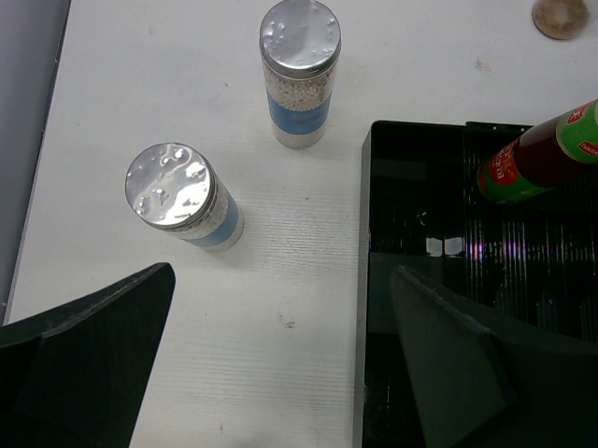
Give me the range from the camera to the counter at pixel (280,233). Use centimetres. about 37.9 centimetres
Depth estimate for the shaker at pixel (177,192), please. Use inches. about 9.2 inches
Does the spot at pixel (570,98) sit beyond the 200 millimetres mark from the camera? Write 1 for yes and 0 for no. 1
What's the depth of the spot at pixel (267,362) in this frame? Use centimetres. about 35.7 centimetres
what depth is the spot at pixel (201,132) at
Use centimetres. about 39.7 centimetres
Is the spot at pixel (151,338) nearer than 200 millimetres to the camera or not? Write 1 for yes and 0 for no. 1
